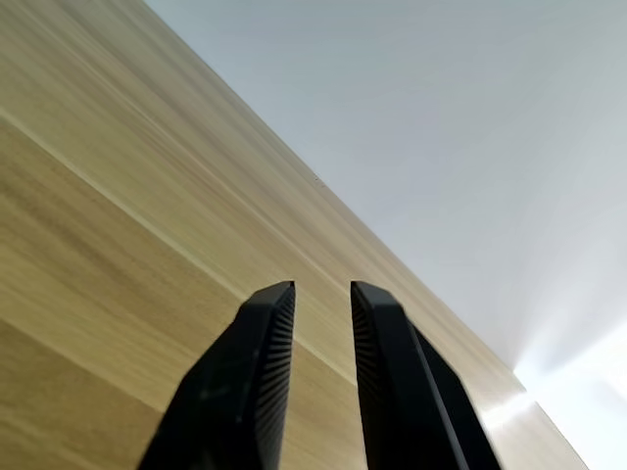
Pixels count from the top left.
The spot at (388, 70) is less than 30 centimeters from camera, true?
no
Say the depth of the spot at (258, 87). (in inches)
approx. 19.5 inches
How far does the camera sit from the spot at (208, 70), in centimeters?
approx. 49.5 centimeters
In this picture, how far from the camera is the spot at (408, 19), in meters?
approx. 0.453 meters
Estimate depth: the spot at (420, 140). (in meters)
approx. 0.555 meters
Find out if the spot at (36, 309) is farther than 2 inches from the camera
yes
